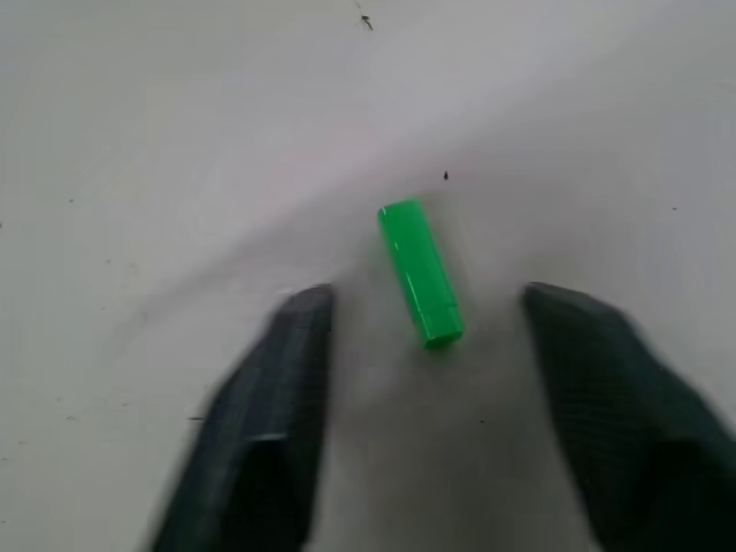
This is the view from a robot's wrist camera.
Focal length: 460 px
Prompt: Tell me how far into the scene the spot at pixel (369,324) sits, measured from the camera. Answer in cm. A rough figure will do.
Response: About 11 cm

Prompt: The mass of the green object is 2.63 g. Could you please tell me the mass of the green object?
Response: 2.63 g

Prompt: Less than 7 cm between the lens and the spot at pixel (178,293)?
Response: No

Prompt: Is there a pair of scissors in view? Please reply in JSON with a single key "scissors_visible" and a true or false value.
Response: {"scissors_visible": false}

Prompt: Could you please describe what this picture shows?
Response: A small, bright green cylindrical object lies on a whitish surface with dark specks, between two blurry dark gripper fingers.

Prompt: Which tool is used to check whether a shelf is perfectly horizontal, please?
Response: A spirit level

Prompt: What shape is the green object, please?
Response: A short cylinder

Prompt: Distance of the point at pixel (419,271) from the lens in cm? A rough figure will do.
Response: About 10 cm

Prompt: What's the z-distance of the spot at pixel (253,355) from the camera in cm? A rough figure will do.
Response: About 7 cm

